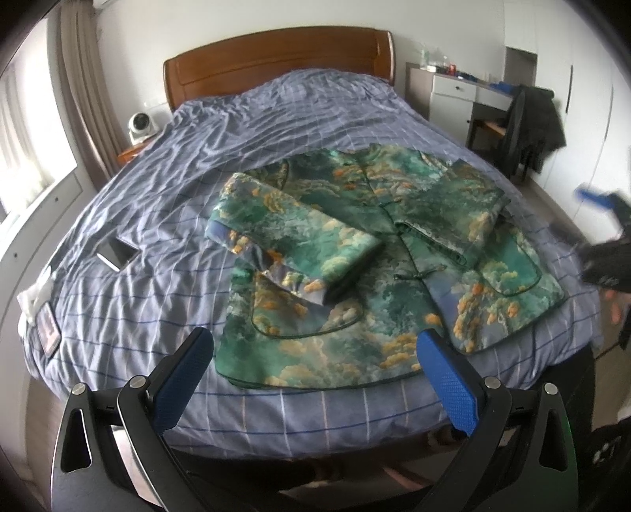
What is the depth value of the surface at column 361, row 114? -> Around 40.5 in.
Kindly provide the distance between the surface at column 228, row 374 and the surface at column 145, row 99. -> Around 98.6 in.
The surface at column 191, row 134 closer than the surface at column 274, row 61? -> Yes.
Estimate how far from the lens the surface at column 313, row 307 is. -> Around 12.0 in.
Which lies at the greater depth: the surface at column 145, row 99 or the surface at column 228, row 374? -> The surface at column 145, row 99.
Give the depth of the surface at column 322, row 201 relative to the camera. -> Around 18.6 in.
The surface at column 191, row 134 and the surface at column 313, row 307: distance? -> Around 47.8 in.
